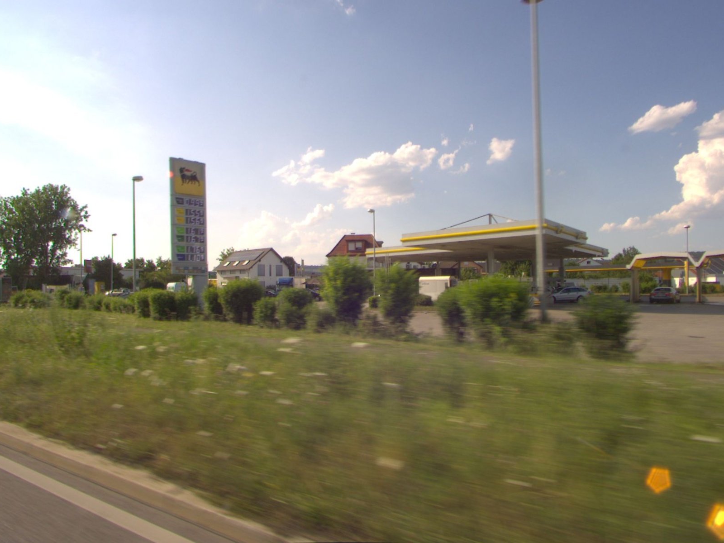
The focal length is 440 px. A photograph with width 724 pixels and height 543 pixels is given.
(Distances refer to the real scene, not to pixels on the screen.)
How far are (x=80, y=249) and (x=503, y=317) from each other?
85130 millimetres

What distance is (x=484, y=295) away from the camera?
9.93 m

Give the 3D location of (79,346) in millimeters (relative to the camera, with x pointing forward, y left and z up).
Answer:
(7616, 4995, -1275)

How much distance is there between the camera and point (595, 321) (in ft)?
31.9

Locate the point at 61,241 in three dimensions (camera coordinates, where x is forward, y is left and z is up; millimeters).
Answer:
(71263, 49606, 4705)

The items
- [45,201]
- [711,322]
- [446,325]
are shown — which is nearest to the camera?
[446,325]

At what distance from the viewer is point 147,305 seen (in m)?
19.3

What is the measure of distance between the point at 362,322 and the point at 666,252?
1484 inches

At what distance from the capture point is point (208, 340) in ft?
25.9

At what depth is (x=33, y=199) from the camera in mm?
70587

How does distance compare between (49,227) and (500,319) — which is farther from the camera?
(49,227)

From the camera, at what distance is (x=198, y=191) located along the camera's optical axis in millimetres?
19846

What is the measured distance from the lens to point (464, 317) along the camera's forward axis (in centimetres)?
1080

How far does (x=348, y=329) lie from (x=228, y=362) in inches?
253

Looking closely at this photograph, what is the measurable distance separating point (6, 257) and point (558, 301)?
7925 centimetres

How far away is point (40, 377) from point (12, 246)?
78537 mm

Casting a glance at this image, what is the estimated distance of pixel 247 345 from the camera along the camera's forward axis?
7.75 meters

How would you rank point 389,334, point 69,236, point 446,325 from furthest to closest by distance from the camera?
point 69,236, point 389,334, point 446,325

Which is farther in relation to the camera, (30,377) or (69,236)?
(69,236)

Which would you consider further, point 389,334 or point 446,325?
point 389,334

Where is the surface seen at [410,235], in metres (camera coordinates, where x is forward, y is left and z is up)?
(36.05, -3.91, 2.77)

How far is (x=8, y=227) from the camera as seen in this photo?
7019 centimetres

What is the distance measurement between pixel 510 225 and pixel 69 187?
72.4 meters
